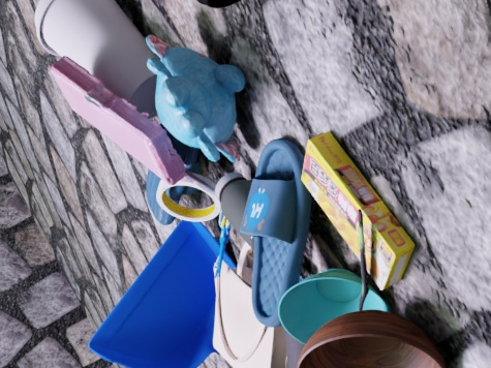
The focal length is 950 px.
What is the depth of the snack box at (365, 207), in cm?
93.8
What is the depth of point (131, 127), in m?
1.235
